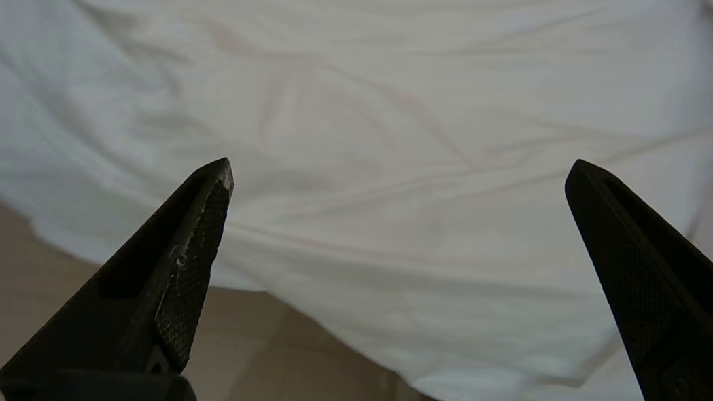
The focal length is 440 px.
Looking at this photo, what's the depth of the spot at pixel (556, 11)? Reply in plain English.
Close to 494 mm.
Q: distance between the spot at pixel (108, 223) and the spot at pixel (279, 52)? Reply in plain English.
It's about 359 mm.
What distance separates the spot at pixel (6, 40) from the spot at pixel (253, 177)? Reply in plain English.
Approximately 299 mm.
